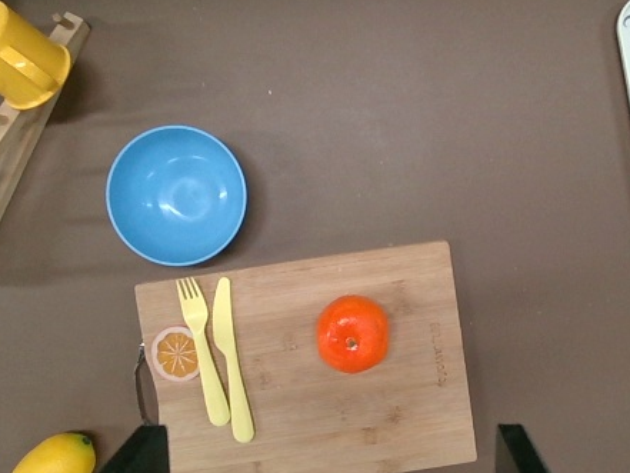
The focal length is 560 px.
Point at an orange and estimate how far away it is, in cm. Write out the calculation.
Location: (175, 360)
Edge pixels: (169, 329), (177, 381)
Apparent size = √((177 − 169)² + (381 − 329)²) = 53 px
Actual size ≈ 5.5 cm
Distance = focal length × actual size ÷ apparent size = 560 × 5.5 ÷ 53 = 58.1 cm
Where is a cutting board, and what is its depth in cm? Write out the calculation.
Location: (330, 427)
Edge pixels: (158, 393), (462, 351)
Apparent size = √((462 − 158)² + (393 − 351)²) = 307 px
Actual size ≈ 32.2 cm
Distance = focal length × actual size ÷ apparent size = 560 × 32.2 ÷ 307 = 58.7 cm
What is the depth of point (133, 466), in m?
0.128
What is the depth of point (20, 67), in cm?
47.1
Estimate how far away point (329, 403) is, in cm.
58.0
